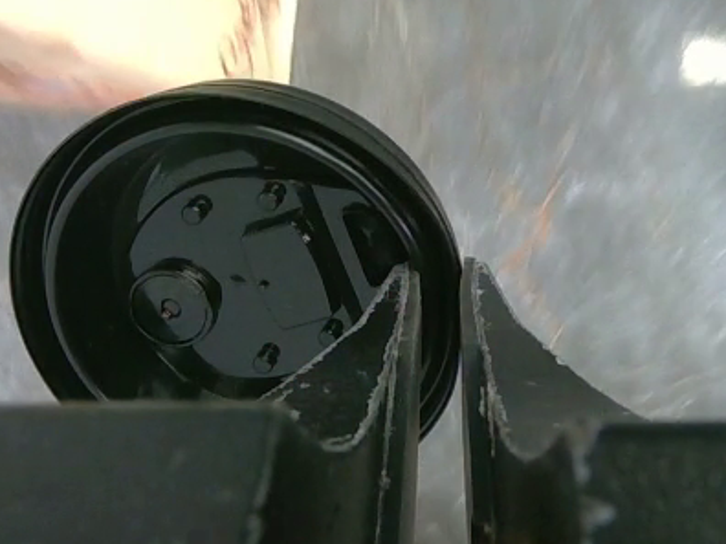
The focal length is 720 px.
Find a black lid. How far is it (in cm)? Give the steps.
Location: (217, 226)
Opposite edges: (15, 227), (457, 267)
Apparent size = √((457 - 15)² + (267 - 227)²) = 444 px
True size ≈ 8.5 cm
Depth = focal length × true size / apparent size = 720 × 8.5 / 444 = 13.8 cm
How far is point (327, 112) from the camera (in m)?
0.13
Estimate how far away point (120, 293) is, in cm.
15.4
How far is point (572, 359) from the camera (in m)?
0.32
